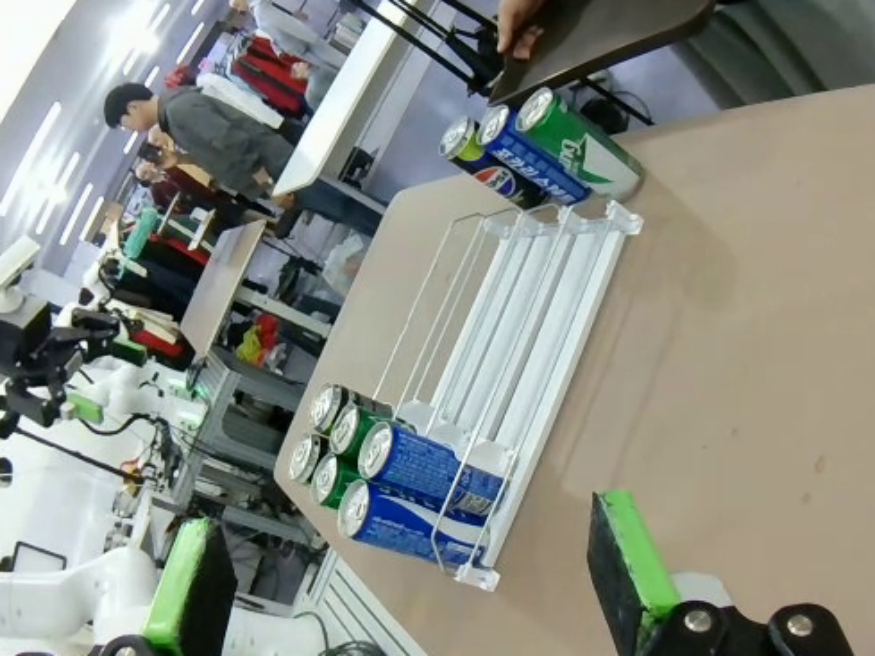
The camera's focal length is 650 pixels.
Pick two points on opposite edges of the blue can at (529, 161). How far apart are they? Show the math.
Actual size ≈ 13.5 cm
Opposite edges: (484, 117), (572, 203)
Apparent size = √((572 − 484)² + (203 − 117)²) = 123 px
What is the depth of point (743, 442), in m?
0.414
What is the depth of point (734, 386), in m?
0.439
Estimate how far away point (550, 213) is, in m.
0.737
